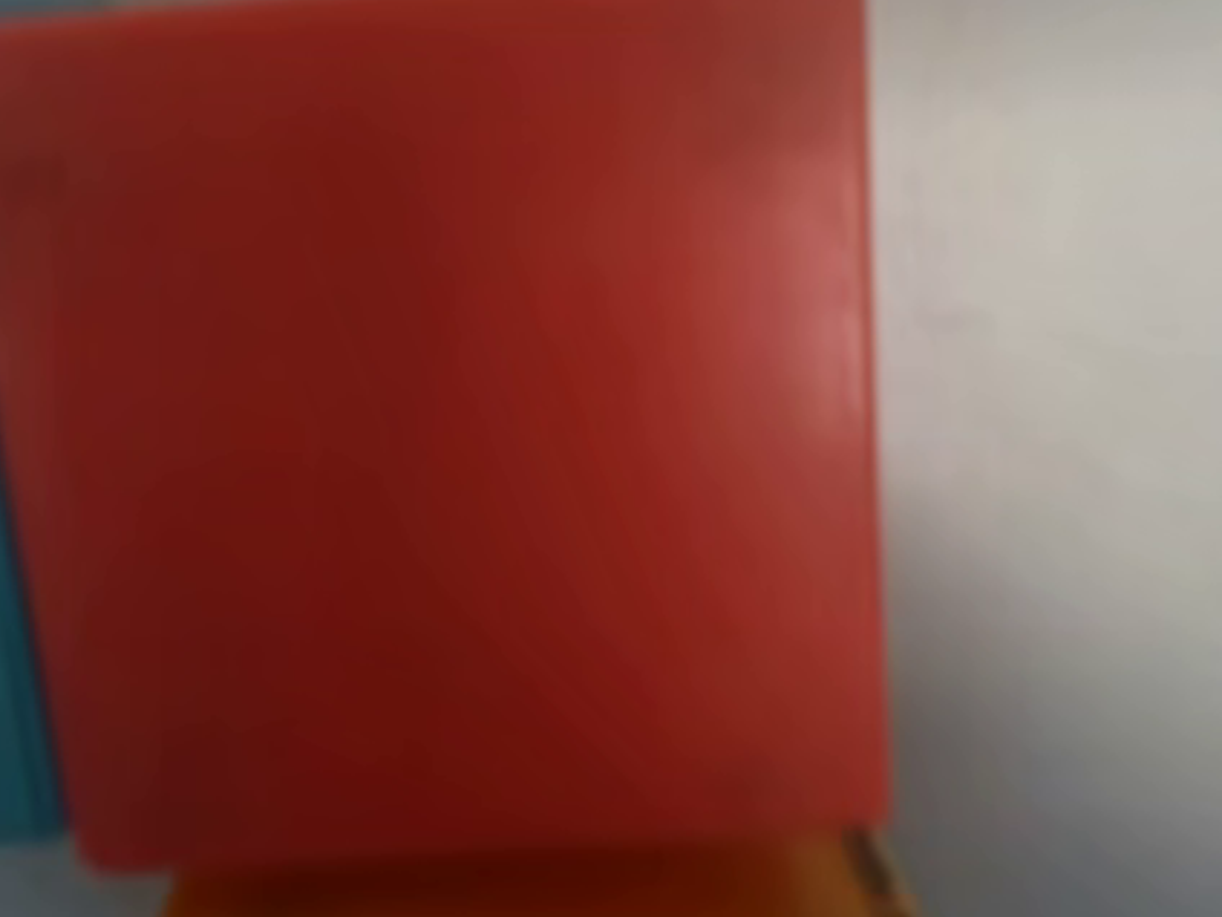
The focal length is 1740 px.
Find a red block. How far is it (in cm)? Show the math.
Position in the image: (425, 318)
Edge pixels: (6, 469), (869, 377)
Span in pixels = sqrt((869 - 6)^2 + (469 - 377)^2) = 868 px
True span ≈ 4.1 cm
Depth = focal length * true span / span in pixels = 1740 * 4.1 / 868 = 8.2 cm
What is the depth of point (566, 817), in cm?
8.9
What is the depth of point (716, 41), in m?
0.078
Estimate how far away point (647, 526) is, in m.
0.084
